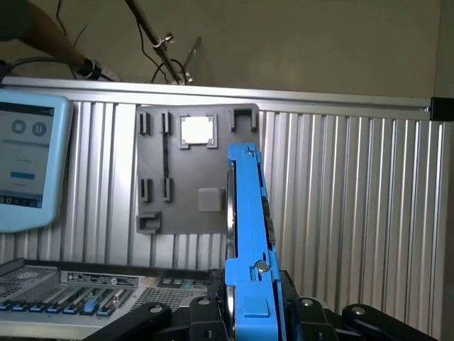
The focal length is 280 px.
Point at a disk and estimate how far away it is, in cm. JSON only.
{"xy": [249, 213], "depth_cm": 15.5}
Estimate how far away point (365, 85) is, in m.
1.327
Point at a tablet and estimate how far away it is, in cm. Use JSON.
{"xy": [28, 163], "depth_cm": 44.7}
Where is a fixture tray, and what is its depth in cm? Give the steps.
Position in the image: (191, 177)
Edge pixels: (196, 106), (198, 233)
Size in pixels = √((198 - 196)² + (233 - 106)²) = 127 px
True size ≈ 21.4 cm
Depth = focal length × true size / size in pixels = 280 × 21.4 / 127 = 47.2 cm
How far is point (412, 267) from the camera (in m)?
0.472
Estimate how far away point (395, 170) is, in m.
0.474
